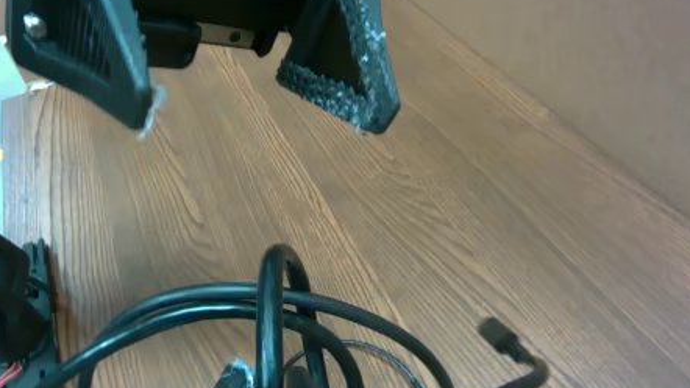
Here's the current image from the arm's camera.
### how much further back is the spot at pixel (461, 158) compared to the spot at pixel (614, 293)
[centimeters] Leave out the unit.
14.8

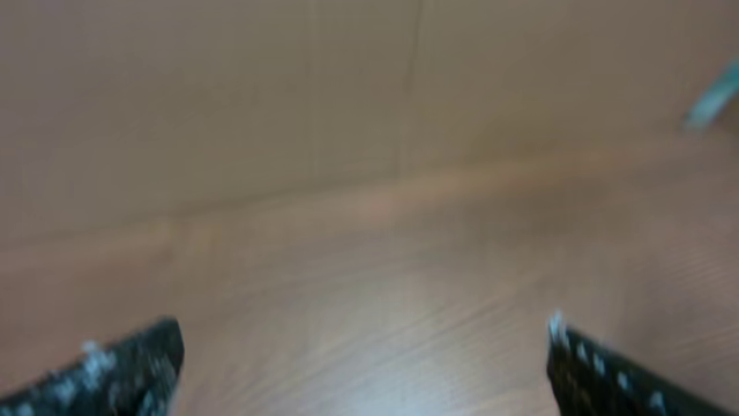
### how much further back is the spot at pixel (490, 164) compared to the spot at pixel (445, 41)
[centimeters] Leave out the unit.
16.2

